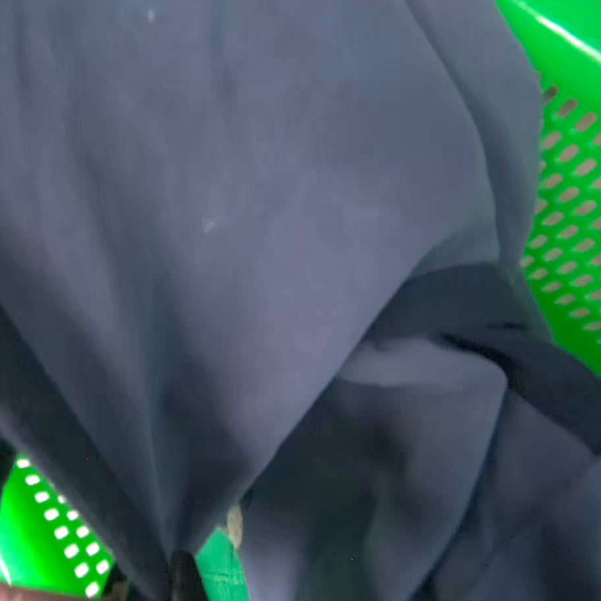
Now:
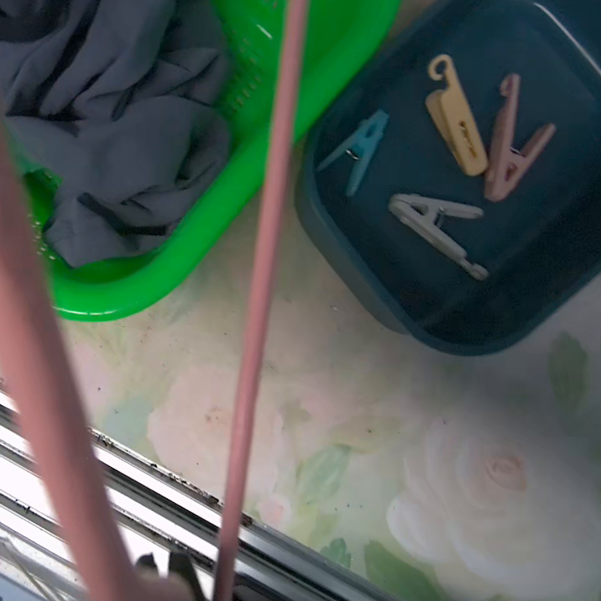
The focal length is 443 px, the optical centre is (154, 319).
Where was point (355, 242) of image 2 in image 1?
out of view
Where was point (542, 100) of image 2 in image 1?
out of view
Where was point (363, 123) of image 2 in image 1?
out of view
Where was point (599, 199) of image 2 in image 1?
out of view
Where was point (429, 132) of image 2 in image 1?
out of view
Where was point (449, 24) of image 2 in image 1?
out of view
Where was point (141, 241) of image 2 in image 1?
out of view
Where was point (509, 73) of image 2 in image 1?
out of view
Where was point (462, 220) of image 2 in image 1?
out of view
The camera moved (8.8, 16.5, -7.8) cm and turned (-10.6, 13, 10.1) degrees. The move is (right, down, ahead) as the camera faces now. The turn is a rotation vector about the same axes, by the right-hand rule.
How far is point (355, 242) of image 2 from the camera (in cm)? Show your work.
Match in image 1: out of view, so can't triangulate
Depth by eye ≈ 31.0 cm
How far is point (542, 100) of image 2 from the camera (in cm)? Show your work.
Match in image 1: out of view, so can't triangulate
Depth by eye ≈ 30.4 cm
